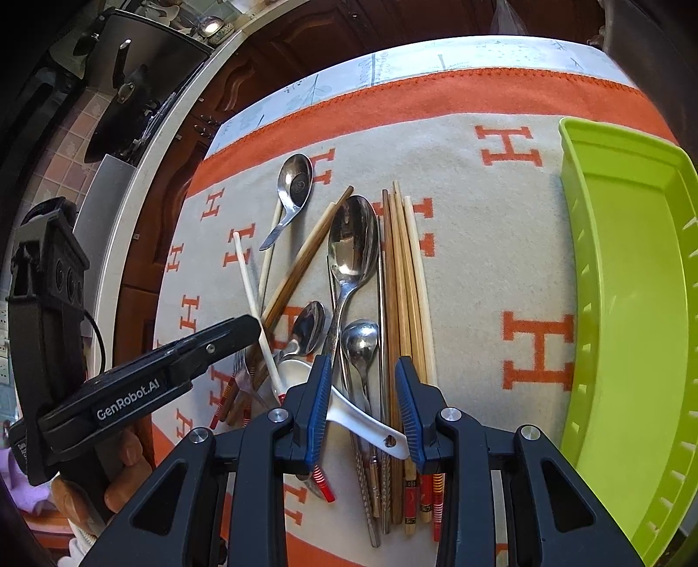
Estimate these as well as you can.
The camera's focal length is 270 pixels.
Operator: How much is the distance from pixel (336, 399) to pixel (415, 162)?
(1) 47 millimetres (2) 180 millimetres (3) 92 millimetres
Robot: (2)
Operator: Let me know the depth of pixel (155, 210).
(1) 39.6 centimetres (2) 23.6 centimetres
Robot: (1)
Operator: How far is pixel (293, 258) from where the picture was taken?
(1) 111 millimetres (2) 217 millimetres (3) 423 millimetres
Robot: (2)
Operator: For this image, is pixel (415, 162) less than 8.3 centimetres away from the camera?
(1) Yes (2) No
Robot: (2)
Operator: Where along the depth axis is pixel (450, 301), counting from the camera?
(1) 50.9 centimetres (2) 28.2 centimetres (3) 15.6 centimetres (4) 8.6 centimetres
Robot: (3)
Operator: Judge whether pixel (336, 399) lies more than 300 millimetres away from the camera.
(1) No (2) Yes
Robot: (1)
